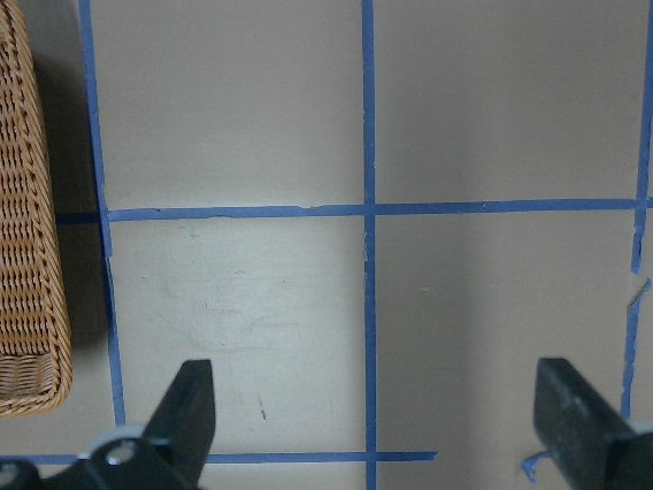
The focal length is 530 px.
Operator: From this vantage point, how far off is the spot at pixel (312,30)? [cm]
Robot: The spot at pixel (312,30) sits 45.3cm from the camera.
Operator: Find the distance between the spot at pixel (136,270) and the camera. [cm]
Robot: From the viewpoint of this photo, the spot at pixel (136,270) is 47.8cm away.
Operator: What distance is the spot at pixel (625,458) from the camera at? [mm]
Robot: In camera coordinates, the spot at pixel (625,458) has a depth of 101mm.
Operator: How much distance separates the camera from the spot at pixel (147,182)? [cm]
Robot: Seen from the camera, the spot at pixel (147,182) lies at a depth of 47.0cm.
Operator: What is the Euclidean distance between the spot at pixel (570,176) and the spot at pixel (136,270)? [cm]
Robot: The straight-line distance between the spot at pixel (570,176) and the spot at pixel (136,270) is 39.3cm.
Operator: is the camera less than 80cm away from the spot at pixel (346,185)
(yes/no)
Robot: Yes.
